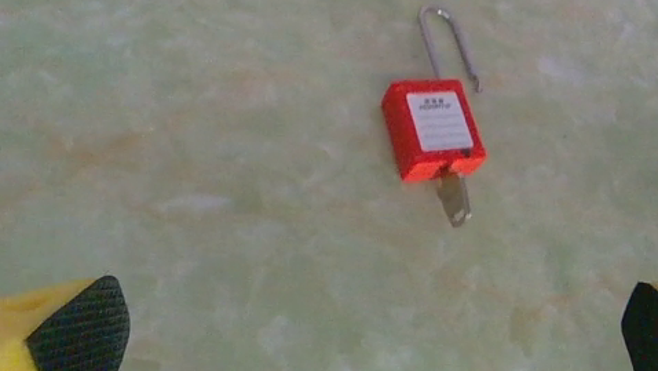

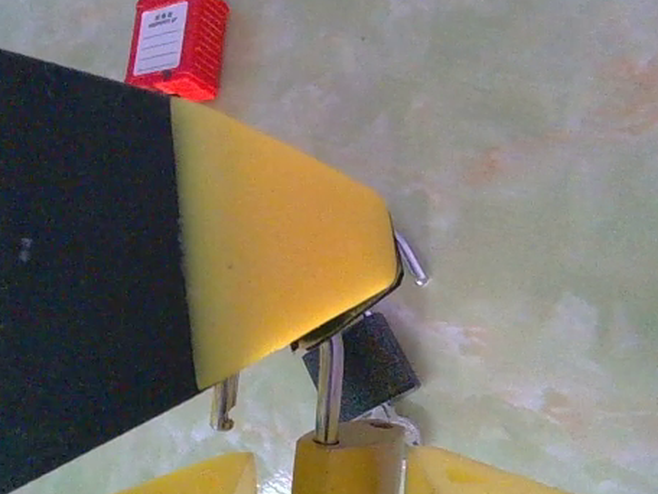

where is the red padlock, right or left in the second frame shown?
left
